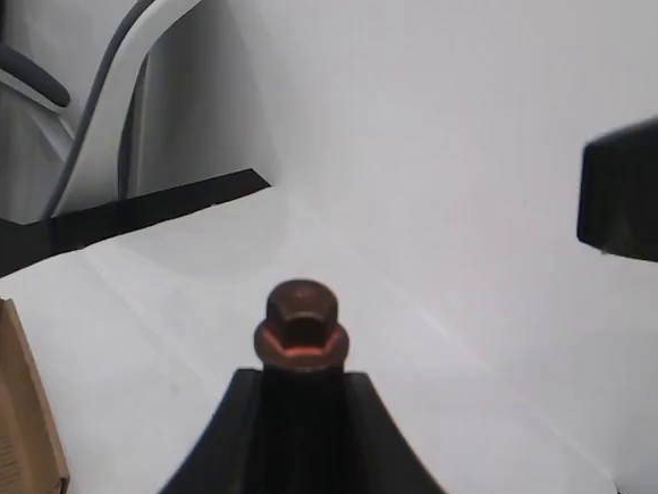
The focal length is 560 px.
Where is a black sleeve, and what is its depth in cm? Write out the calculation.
Position in the image: (297, 454)
Endpoints: (263, 412), (344, 412)
Span in the image = 344 - 263 = 81 px
Real span ≈ 1.5 cm
Depth = focal length * real span / span in the image = 560 * 1.5 / 81 = 10.4 cm
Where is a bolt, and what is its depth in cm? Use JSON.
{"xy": [304, 331], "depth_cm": 10.1}
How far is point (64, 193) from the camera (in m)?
0.562
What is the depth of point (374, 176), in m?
0.616
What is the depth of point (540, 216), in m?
0.508
